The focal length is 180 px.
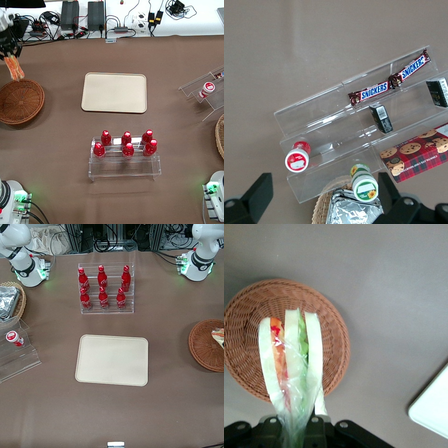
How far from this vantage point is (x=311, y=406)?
12.9 centimetres

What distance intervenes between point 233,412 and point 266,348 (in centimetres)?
49.9

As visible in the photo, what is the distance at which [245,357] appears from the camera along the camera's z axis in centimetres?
43.3

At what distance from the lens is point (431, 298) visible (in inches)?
15.89

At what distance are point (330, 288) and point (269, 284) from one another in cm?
13.1

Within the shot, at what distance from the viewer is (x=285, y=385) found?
128mm

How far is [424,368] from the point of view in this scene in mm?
454

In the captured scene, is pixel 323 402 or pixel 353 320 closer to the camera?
pixel 323 402

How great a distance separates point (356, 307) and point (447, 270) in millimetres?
197

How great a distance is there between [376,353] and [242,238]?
39.7 centimetres

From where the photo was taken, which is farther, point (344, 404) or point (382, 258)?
point (344, 404)

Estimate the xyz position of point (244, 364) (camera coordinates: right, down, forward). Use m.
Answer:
(-0.225, 0.071, 0.429)

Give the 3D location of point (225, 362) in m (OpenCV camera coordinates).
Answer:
(-0.257, 0.062, 0.399)

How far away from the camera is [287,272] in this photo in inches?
15.42

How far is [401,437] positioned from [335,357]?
31.7 cm

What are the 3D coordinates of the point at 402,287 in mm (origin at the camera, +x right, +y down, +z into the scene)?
(140, -103, 398)

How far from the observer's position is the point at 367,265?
1.266 ft

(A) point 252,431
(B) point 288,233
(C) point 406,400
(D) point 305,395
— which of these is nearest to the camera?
(A) point 252,431

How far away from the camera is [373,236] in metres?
0.37

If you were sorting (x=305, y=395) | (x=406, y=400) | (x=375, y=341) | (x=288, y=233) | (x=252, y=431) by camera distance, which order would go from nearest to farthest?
(x=252, y=431), (x=305, y=395), (x=288, y=233), (x=375, y=341), (x=406, y=400)

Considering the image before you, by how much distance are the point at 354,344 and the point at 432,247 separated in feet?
0.83

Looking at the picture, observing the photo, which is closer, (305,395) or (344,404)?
(305,395)

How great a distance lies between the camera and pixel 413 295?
1.321 ft
